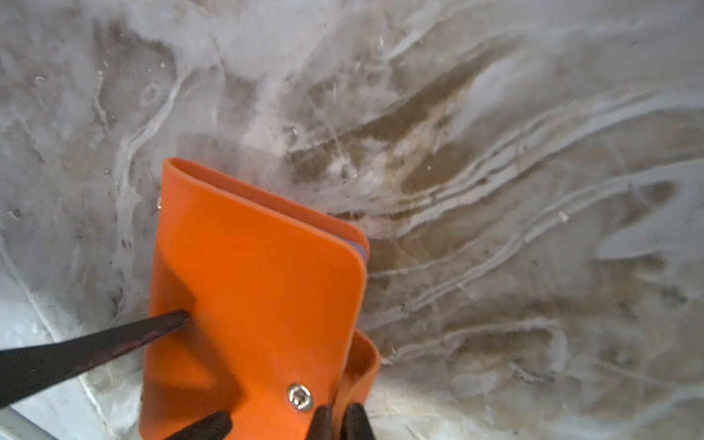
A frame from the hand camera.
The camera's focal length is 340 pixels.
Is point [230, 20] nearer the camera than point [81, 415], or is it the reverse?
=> point [230, 20]
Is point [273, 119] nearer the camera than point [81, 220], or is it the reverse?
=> point [273, 119]
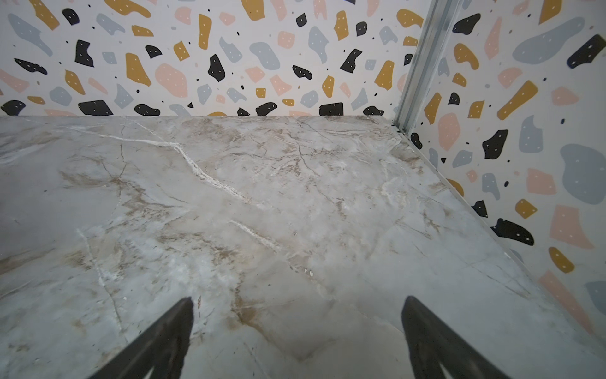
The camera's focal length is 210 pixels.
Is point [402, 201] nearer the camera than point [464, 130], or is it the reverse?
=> point [402, 201]
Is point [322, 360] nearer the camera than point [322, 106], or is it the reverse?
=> point [322, 360]
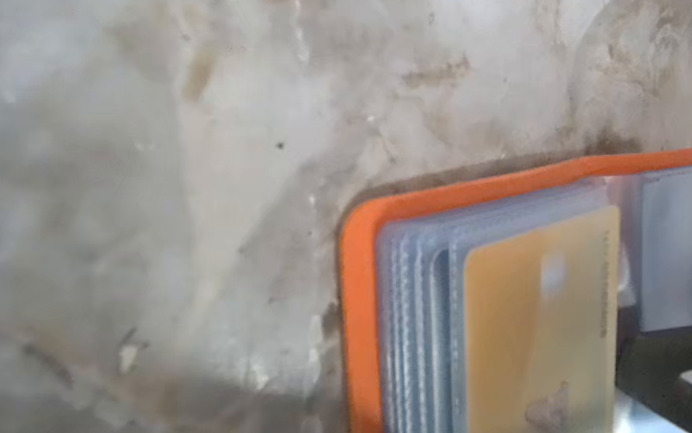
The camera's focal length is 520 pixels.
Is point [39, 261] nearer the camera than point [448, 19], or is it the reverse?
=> point [39, 261]
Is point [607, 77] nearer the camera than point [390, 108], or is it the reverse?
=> point [390, 108]
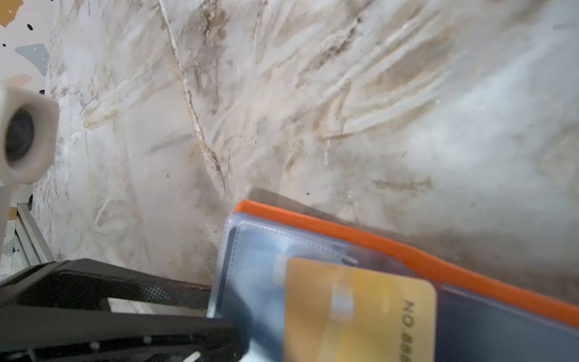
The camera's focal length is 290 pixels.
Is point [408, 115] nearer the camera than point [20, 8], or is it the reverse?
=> point [408, 115]
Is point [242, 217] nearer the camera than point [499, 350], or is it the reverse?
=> point [499, 350]
